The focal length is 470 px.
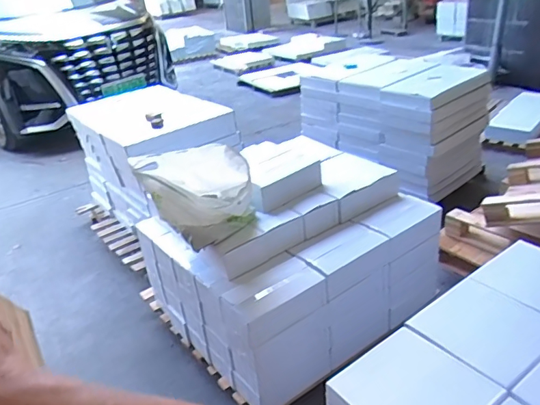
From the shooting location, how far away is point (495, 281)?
63.78 inches

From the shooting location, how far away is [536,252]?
67.05 inches

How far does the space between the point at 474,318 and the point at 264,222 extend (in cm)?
85.5

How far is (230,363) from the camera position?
174.3 cm

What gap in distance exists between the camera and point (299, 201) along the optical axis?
1.891 meters

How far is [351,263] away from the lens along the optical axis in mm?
1776

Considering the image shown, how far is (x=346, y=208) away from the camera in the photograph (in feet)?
6.444

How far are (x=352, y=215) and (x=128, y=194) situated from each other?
1440 millimetres

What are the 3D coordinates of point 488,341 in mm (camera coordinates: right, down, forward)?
(813, 515, 1761)

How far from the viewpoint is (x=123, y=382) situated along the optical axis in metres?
1.975

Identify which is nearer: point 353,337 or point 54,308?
point 353,337

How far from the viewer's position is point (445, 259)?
232.5 cm

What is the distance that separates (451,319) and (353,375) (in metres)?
0.481

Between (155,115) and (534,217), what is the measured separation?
209.5cm

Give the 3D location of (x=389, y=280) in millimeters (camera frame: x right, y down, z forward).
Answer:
(491, 319, 1947)

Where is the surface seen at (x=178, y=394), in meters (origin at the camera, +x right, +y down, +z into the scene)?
(-0.356, 0.742, 1.830)

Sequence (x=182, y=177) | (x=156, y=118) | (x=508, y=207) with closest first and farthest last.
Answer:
(x=182, y=177)
(x=508, y=207)
(x=156, y=118)

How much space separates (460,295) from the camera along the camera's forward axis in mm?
1754

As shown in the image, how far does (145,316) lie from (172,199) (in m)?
1.126

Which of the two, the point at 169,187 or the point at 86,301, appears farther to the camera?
the point at 86,301

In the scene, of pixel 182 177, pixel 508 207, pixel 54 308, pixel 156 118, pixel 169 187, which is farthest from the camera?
pixel 156 118

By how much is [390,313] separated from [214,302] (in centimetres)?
79.4
